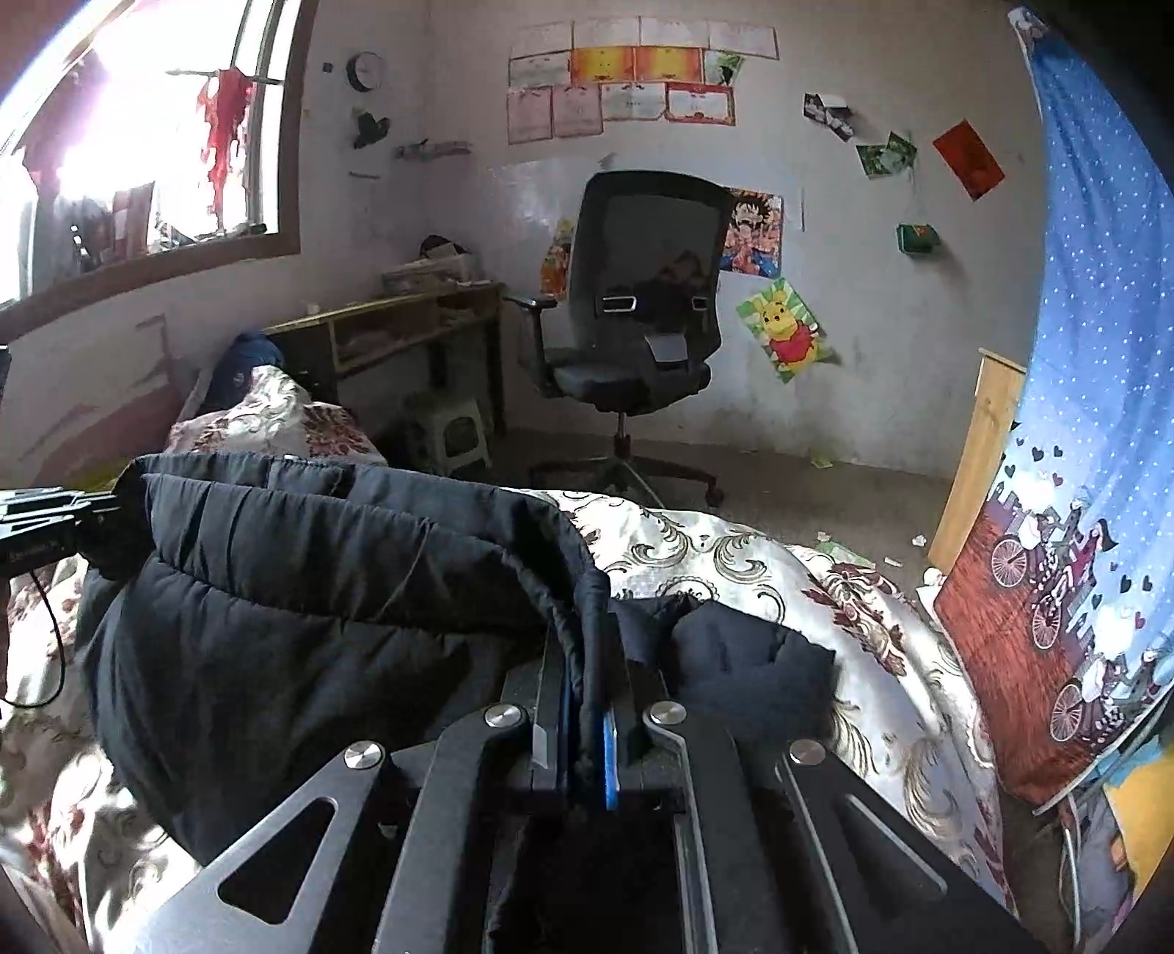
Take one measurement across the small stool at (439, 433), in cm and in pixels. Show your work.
True size ≈ 30.1 cm
Endpoints: (407, 439), (483, 425)
Apparent size = √((483 - 407)² + (439 - 425)²) = 77 px
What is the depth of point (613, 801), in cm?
6.2
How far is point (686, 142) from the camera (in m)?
1.29
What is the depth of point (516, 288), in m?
1.74
